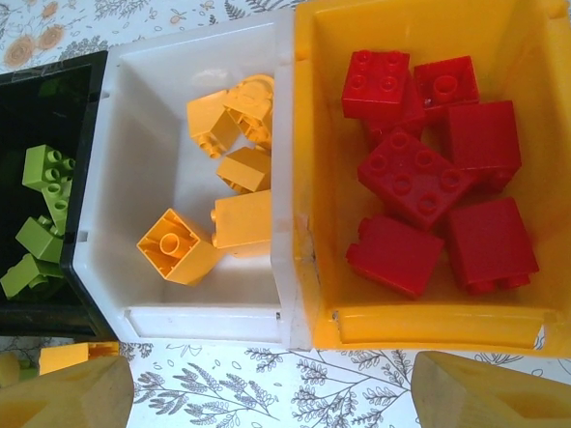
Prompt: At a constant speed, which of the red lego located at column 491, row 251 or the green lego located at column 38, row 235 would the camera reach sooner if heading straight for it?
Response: the red lego

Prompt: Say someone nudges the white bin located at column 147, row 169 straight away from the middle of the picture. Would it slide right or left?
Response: left

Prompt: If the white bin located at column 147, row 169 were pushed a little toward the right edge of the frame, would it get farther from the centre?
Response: no

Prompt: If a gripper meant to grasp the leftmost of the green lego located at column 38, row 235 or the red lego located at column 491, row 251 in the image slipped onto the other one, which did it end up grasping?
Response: the red lego

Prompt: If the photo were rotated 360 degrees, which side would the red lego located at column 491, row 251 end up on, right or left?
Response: right

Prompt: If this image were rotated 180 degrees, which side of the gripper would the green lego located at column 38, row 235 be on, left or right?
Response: right

